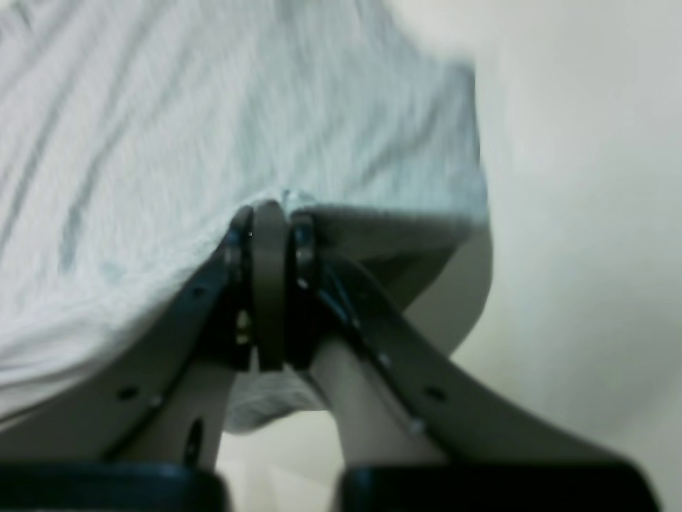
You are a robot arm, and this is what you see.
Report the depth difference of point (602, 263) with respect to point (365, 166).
-3.9 cm

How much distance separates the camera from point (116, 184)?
30.2 cm

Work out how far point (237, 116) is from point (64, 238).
17.5 cm

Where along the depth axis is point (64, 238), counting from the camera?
29.9 cm

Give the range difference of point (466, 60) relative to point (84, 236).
-4.0 cm

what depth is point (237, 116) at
28.9 cm

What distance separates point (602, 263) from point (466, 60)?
14.8 cm

